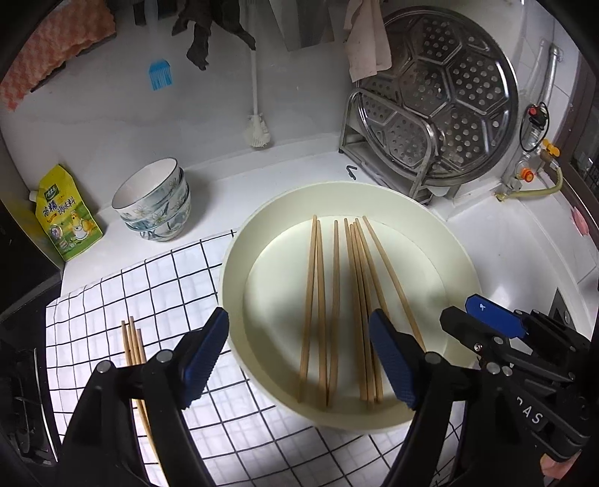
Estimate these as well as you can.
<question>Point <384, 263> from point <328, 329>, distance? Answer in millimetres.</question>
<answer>about 117 millimetres</answer>
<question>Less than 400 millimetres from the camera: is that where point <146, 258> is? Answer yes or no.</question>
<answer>yes</answer>
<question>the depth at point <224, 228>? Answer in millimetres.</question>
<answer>about 348 millimetres</answer>
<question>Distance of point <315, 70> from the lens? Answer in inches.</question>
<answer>about 12.7 inches</answer>
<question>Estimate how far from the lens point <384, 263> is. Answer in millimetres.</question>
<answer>about 288 millimetres</answer>
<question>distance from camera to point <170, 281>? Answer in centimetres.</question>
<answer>about 28.1 centimetres</answer>
